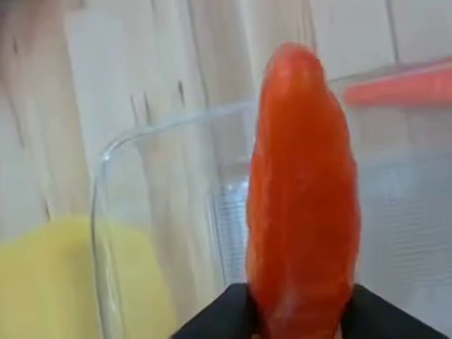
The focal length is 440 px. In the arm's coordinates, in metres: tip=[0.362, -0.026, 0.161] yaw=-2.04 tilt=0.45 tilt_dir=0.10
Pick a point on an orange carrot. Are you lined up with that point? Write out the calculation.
Orange carrot: pixel (302, 211)
Where the gripper would land: (296, 306)
Gap right in the picture ≈ 0.006 m
Gap up in the picture ≈ 0.022 m
Picture right, in the arm's axes = (cos(yaw), sin(yaw)) = (cos(-2.04), sin(-2.04)) = (-0.452, -0.892)
Picture up, in the arm's axes = (-sin(yaw), cos(yaw)) = (0.892, -0.452)
Move = gap right × picture right + gap up × picture up = 0.006 × (-0.452, -0.892) + 0.022 × (0.892, -0.452) = (0.017, -0.015) m
Target = tip + move = (0.362, -0.026) + (0.017, -0.015) = (0.379, -0.041) m
Length of the move = √(0.017² + (-0.015)²) = 0.023 m
Lined up (within 0.02 m)? 0.023 ≥ 0.02, so no
